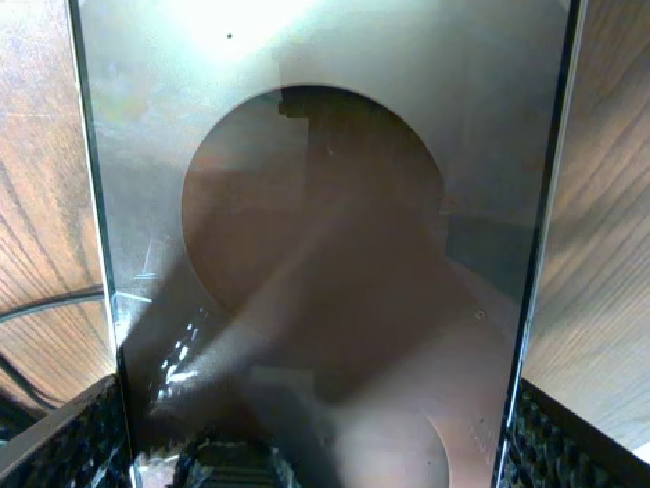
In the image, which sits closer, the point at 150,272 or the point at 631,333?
the point at 150,272

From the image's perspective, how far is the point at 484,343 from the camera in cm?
8.8

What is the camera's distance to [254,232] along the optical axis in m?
0.083

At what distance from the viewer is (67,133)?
0.186 meters

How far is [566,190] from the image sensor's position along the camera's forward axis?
0.233 metres

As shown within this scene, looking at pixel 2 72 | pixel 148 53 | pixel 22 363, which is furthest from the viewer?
pixel 22 363

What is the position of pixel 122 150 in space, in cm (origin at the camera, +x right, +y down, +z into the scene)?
(-3.6, -1.6, 7.9)

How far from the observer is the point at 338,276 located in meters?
0.085

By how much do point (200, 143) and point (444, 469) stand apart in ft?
0.273

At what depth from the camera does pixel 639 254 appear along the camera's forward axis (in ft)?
0.928

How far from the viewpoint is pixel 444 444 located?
0.094 m

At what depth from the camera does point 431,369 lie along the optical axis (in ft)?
0.295

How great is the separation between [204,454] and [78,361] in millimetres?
302

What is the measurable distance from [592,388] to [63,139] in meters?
0.524

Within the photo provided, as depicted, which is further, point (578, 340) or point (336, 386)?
point (578, 340)

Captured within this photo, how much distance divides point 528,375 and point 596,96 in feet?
1.029

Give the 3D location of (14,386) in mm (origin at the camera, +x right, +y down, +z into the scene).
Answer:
(-253, 116, 364)

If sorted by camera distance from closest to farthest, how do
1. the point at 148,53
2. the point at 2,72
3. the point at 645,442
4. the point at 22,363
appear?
1. the point at 148,53
2. the point at 2,72
3. the point at 22,363
4. the point at 645,442

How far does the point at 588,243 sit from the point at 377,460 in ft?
0.763

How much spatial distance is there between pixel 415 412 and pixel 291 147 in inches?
2.32

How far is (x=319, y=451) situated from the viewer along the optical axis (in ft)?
0.313

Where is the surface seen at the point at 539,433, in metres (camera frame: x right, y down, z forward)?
(0.037, 0.033, 0.077)
